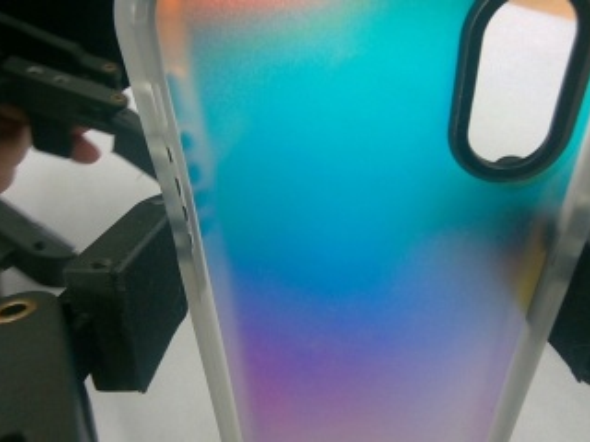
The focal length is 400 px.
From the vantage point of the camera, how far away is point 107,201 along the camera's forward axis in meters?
0.348

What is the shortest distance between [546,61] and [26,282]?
1.445 ft

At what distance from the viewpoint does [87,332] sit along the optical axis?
72mm

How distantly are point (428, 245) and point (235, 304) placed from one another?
0.136 feet

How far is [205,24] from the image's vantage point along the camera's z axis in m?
0.060

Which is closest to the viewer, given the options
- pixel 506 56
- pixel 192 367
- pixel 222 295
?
pixel 222 295

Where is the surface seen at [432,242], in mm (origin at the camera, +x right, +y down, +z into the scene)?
(26, 4, 75)

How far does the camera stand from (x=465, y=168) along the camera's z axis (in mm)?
66

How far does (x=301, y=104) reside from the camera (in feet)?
0.211

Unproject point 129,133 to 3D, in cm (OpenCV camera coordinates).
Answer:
(-7.5, -4.0, 18.6)

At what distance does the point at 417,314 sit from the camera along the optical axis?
0.083 meters

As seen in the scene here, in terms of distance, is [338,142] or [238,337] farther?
[238,337]

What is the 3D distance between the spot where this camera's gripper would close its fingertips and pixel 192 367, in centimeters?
16.4

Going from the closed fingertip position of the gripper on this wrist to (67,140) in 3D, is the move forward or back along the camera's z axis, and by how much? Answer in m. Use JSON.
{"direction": "forward", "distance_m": 0.090}

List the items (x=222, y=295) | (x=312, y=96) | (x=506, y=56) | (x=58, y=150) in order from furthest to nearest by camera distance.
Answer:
(x=506, y=56), (x=58, y=150), (x=222, y=295), (x=312, y=96)

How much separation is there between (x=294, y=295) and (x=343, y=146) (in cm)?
3.4

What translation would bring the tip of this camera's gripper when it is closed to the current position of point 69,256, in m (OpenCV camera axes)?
(-0.090, 0.005, 0.024)

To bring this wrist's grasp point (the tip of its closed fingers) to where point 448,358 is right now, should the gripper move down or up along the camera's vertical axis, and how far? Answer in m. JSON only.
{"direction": "down", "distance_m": 0.024}

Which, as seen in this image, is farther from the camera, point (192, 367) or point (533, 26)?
point (533, 26)

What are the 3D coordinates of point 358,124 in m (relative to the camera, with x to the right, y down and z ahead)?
(0.010, -0.016, 0.065)

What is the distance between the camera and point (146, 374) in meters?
0.079

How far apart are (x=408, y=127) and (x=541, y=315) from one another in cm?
5.0

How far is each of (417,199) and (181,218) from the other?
0.144 ft

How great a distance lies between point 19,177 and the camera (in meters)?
0.404

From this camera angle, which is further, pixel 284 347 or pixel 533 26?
pixel 533 26

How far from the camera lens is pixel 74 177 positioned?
1.251ft

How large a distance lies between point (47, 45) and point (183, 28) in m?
0.167
